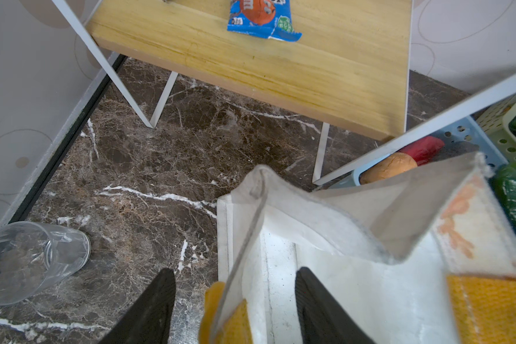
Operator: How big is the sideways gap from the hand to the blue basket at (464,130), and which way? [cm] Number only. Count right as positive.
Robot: 33.9
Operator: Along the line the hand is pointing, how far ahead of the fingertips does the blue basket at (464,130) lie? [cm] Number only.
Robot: 21.1
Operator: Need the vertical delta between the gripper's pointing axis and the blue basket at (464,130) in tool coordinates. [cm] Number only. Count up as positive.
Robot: 0.9
